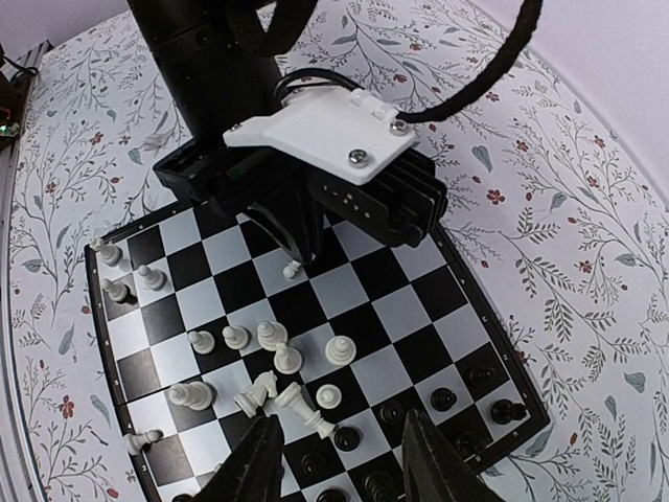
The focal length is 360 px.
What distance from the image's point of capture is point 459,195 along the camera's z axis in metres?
0.296

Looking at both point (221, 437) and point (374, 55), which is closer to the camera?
point (221, 437)

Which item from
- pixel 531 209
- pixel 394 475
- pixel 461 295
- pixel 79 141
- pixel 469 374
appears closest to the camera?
pixel 394 475

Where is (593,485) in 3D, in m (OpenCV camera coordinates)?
(0.205, 0.189, 0.188)

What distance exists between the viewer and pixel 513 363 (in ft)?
0.724

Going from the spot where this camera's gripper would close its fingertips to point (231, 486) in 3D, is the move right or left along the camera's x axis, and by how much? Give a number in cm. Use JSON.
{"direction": "left", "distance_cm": 2.3}

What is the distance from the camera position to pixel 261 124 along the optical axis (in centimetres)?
13.2

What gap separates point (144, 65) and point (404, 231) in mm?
450

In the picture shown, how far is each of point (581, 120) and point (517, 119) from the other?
0.338ft

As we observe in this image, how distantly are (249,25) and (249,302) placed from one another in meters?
0.173

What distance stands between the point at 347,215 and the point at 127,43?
0.521 metres

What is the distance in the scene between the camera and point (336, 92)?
0.451 feet

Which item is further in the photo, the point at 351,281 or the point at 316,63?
the point at 316,63

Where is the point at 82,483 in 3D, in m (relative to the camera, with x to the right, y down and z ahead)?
(-0.202, 0.187, 0.189)

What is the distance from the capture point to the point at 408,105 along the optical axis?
342 millimetres

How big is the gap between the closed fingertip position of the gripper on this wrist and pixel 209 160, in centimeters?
11.6

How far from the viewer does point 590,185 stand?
0.999 feet

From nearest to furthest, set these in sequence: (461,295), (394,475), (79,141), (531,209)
(394,475), (461,295), (531,209), (79,141)

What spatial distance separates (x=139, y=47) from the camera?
408 millimetres

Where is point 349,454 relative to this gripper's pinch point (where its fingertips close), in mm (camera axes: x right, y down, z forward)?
(7, 76, 104)

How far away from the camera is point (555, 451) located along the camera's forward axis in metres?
0.205

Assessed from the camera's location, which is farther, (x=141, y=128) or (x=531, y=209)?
(x=141, y=128)

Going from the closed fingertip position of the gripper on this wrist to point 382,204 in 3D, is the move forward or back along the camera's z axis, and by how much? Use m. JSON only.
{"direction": "forward", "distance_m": 0.027}

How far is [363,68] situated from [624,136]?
0.359m

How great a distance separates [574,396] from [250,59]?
31.4cm

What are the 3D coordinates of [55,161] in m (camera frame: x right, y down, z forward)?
(-0.329, -0.102, 0.320)

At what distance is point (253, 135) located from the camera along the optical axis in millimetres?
132
